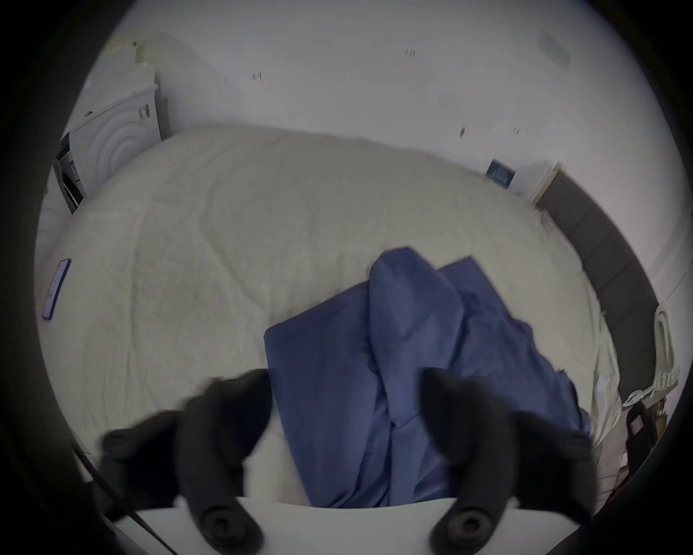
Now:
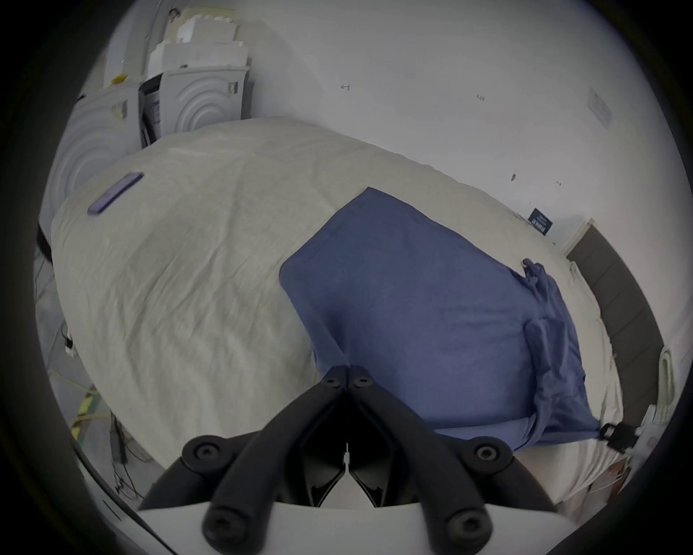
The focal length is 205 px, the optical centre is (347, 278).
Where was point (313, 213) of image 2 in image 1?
[200, 274]
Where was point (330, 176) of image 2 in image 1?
[225, 205]
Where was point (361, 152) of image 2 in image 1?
[275, 147]
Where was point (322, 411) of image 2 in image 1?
on the gripper
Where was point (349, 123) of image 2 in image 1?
[268, 112]
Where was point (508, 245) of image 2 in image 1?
[460, 220]
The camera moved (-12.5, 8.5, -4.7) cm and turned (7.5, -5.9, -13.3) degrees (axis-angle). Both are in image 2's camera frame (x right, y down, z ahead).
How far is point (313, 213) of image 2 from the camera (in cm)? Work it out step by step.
Match in image 1: (200, 274)
Lens distortion: too large to triangulate
Depth by eye ≈ 31.0 cm
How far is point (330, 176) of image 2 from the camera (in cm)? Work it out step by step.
Match in image 1: (225, 205)
Lens distortion: too large to triangulate
Depth by eye ≈ 41.6 cm
